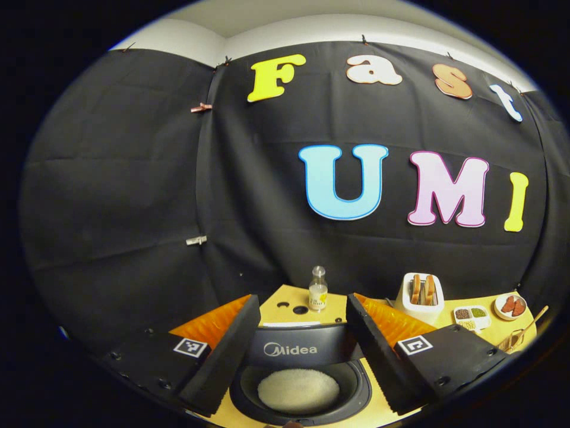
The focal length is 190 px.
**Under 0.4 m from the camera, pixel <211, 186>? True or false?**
False

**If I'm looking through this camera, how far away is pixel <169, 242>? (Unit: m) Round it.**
Close to 0.69 m.

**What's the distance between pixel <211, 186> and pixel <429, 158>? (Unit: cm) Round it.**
That's roughly 92 cm.

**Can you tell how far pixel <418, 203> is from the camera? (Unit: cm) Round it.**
Its depth is about 53 cm.

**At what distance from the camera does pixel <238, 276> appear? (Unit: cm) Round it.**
The depth is 85 cm.

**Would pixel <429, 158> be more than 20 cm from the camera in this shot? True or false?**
True

